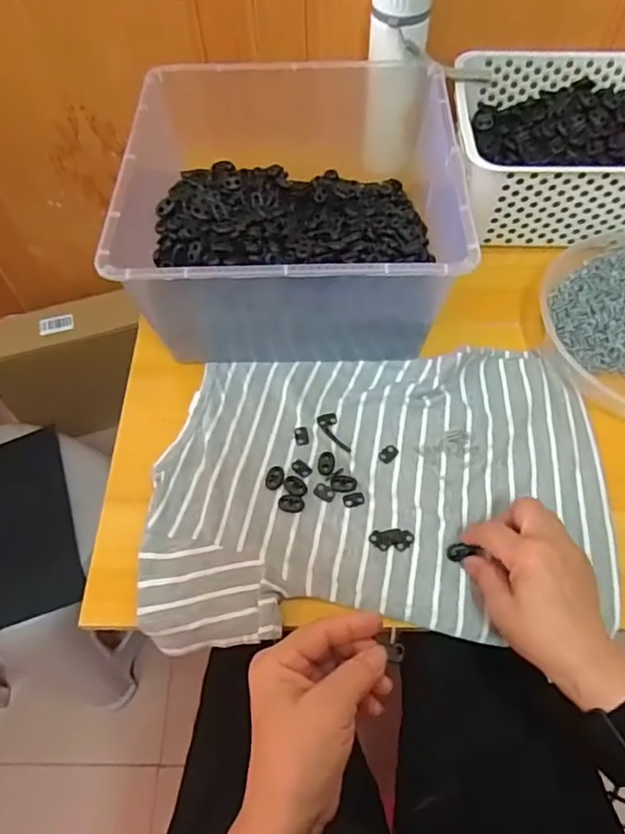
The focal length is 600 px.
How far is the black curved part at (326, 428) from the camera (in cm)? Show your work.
Opposite edges: (329, 413), (347, 453)
Physical size ≈ 4.0 cm
Apparent size = √((347 − 329)² + (453 − 413)²) = 44 px
Distance = focal length × physical size / apparent size = 600 × 4.0 / 44 = 54.5 cm
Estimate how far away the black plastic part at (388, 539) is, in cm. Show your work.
Opposite edges: (368, 539), (414, 540)
Physical size ≈ 3.7 cm
Apparent size = √((414 − 368)² + (540 − 539)²) = 46 px
Distance = focal length × physical size / apparent size = 600 × 3.7 / 46 = 48.3 cm
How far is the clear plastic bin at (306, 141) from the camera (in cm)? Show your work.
Opposite edges: (97, 243), (479, 243)
Physical size ≈ 38.2 cm
Apparent size = 479 − 97 = 382 px
Distance = focal length × physical size / apparent size = 600 × 38.2 / 382 = 60.0 cm
